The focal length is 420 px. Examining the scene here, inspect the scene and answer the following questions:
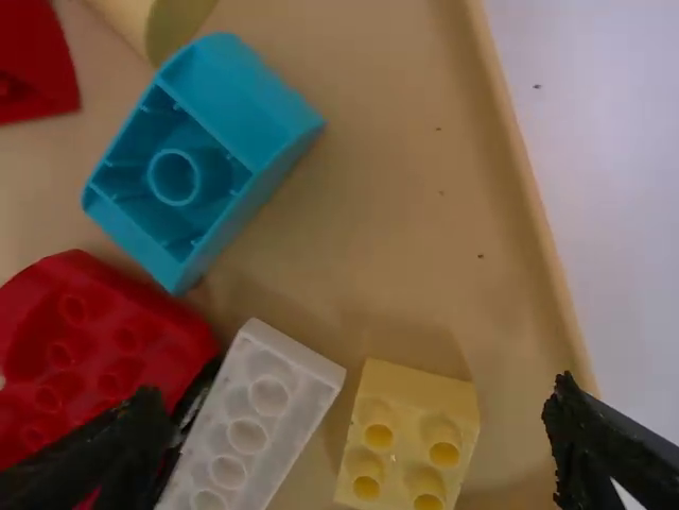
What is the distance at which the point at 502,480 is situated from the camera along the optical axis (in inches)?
5.00

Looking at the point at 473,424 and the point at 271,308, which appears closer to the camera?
the point at 473,424

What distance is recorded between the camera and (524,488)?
0.413 ft

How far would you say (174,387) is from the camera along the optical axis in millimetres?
114

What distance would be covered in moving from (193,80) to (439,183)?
0.209 feet

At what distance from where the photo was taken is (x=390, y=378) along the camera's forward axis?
116 mm

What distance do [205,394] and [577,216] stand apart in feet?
0.38

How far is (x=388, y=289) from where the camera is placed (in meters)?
0.12

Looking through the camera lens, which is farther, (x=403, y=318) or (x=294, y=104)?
(x=403, y=318)

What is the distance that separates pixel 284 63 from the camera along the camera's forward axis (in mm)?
108

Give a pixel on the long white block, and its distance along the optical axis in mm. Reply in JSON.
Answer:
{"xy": [256, 408], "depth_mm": 118}

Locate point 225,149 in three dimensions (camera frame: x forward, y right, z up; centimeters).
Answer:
(9.9, -3.0, 2.6)

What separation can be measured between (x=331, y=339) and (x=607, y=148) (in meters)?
0.09

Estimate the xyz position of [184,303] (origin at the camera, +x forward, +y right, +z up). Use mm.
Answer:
(131, -52, -14)

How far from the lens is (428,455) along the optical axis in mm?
106

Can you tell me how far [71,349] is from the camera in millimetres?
115

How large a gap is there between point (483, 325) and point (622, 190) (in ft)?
0.16

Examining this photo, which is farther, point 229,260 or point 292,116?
point 229,260
